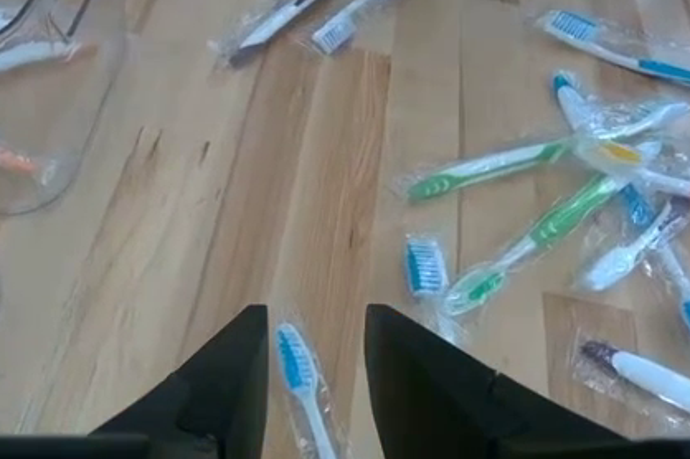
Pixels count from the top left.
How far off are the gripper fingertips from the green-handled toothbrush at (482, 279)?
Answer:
15.8 centimetres
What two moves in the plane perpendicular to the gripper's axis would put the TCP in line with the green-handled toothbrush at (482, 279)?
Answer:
8.3 centimetres right / 4.7 centimetres down
